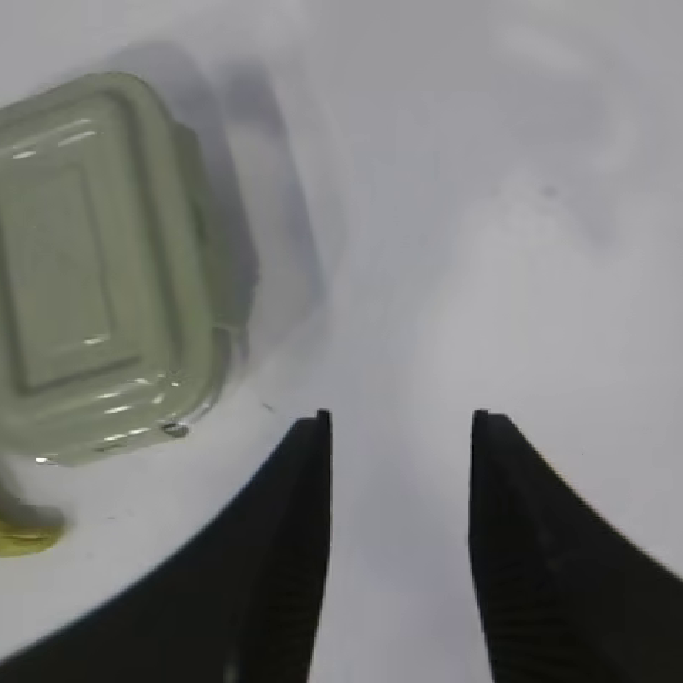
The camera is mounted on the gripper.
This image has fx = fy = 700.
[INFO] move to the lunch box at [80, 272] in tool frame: left 0.12 meters, down 0.02 meters and forward 0.15 meters
